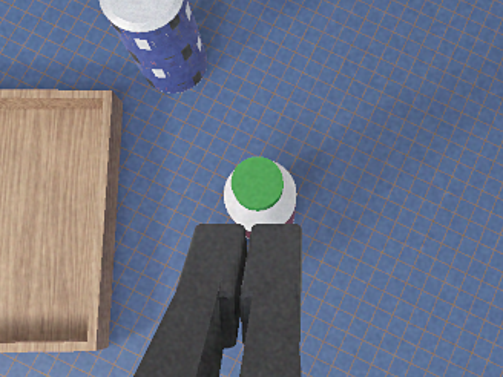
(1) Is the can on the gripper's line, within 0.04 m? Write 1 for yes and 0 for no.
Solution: 0
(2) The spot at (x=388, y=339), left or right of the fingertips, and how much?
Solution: Right: 0.063 m
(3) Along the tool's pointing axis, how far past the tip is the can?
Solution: 0.323 m
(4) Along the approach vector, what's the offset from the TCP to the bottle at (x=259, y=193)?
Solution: 0.248 m
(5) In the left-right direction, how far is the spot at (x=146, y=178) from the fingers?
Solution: Left: 0.125 m
